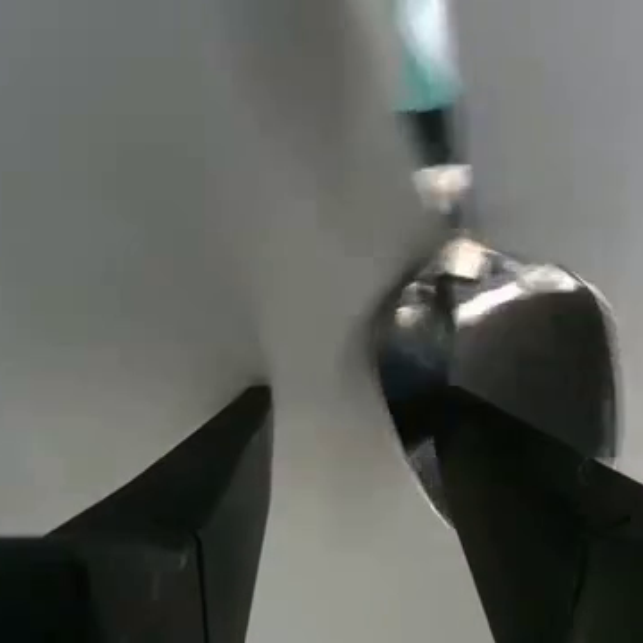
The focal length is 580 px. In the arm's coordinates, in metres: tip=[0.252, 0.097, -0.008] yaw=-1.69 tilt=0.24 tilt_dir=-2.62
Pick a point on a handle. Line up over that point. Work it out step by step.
Handle: at (424, 43)
Spot straight below the gripper: (368, 414)
Error right in the picture ≈ 0.002 m
Error up in the picture ≈ 0.065 m
Picture right, in the arm's axes = (cos(yaw), sin(yaw)) = (cos(-1.69), sin(-1.69)) = (-0.119, -0.993)
Picture up, in the arm's axes = (-sin(yaw), cos(yaw)) = (0.993, -0.119)
Move = error right × picture right + error up × picture up = 0.002 × (-0.119, -0.993) + 0.065 × (0.993, -0.119) = (0.064, -0.010) m
New position = tip + move = (0.252, 0.097) + (0.064, -0.010) = (0.316, 0.087) m
Distance to move = √(0.064² + (-0.010)²) = 0.065 m
Lined up to begin with (within 0.02 m)? 0.065 ≥ 0.02, so no
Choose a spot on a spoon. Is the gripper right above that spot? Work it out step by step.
Spoon: at (513, 365)
Spot straight below the gripper: (368, 414)
Error right in the picture ≈ 0.024 m
Error up in the picture ≈ 0.014 m
Picture right, in the arm's axes = (cos(yaw), sin(yaw)) = (cos(-1.69), sin(-1.69)) = (-0.119, -0.993)
Picture up, in the arm's axes = (-sin(yaw), cos(yaw)) = (0.993, -0.119)
Move = error right × picture right + error up × picture up = 0.024 × (-0.119, -0.993) + 0.014 × (0.993, -0.119) = (0.011, -0.025) m
New position = tip + move = (0.252, 0.097) + (0.011, -0.025) = (0.263, 0.072) m
Distance to move = √(0.011² + (-0.025)²) = 0.027 m
Lined up (within 0.02 m)? 0.027 ≥ 0.02, so no
